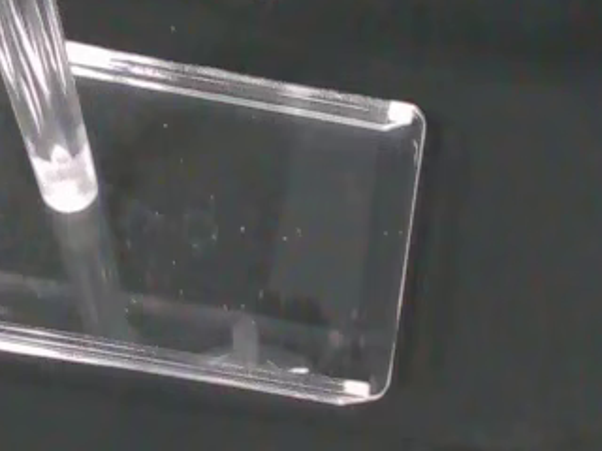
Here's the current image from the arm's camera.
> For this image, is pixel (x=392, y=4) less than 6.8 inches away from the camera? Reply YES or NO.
NO
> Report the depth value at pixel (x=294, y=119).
14.0 inches
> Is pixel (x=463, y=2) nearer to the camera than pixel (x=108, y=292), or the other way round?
pixel (x=108, y=292)
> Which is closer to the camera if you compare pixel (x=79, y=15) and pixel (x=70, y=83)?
pixel (x=70, y=83)
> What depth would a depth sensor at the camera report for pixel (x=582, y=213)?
13.7 inches
